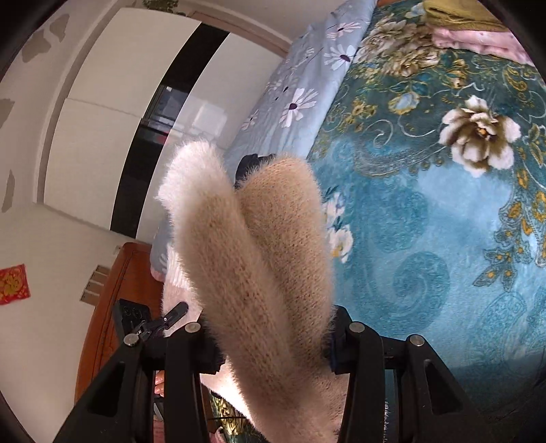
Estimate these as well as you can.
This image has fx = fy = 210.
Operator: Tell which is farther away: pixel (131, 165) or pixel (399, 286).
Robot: pixel (131, 165)
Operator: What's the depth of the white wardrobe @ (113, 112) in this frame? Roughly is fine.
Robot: 1.13 m
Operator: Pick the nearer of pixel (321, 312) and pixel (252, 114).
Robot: pixel (321, 312)
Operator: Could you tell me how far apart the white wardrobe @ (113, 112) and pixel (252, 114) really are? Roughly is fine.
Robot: 1.21 m
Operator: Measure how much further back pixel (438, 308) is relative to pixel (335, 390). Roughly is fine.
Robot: 0.11 m
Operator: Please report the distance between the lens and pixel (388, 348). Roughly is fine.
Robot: 0.07 m
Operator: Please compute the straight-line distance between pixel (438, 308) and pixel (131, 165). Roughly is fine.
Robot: 1.97 m
